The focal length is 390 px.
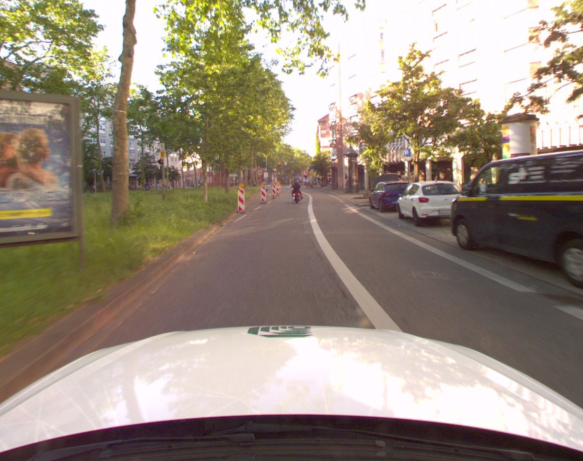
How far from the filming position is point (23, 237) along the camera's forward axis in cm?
483

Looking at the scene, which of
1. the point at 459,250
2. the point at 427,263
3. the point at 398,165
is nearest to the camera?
the point at 427,263

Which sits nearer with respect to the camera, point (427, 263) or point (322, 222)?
point (427, 263)

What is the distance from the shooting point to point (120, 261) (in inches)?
235

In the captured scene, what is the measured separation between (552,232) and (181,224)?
27.5 ft

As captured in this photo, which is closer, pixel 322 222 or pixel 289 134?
pixel 322 222

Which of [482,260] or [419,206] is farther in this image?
[419,206]

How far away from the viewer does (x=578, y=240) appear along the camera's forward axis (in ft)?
18.4

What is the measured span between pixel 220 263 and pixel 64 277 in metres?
2.84

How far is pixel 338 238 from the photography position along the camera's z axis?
10.4m

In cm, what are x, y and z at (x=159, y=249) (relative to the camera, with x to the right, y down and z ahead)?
(-260, 35, 754)

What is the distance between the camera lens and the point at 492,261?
7.59m

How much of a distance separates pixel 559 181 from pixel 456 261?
226 cm

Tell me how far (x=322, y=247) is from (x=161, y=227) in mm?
3766

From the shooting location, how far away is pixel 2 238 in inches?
187

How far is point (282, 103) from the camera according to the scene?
1530 inches

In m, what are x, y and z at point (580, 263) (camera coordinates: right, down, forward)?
(3.91, 0.41, 5.57)

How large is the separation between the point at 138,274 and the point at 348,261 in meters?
3.71

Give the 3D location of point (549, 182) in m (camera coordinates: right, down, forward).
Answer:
(3.94, -0.75, 6.09)

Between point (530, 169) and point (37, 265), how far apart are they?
25.5 ft

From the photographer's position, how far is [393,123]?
22.8 metres

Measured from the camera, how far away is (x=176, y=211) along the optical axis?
12217 mm

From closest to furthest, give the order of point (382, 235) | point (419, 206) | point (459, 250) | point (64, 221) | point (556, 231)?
point (64, 221) < point (556, 231) < point (459, 250) < point (382, 235) < point (419, 206)
